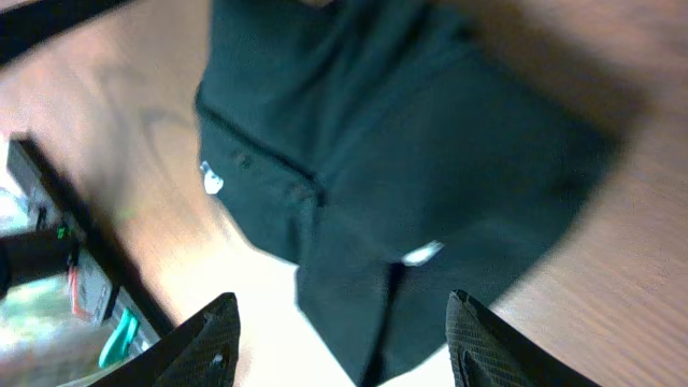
the black garment at (383,148) approach-axis distance ahead of gripper:
3.0in
the black garment at (383,148) lateral offset from jaws:
Right by 0.7in
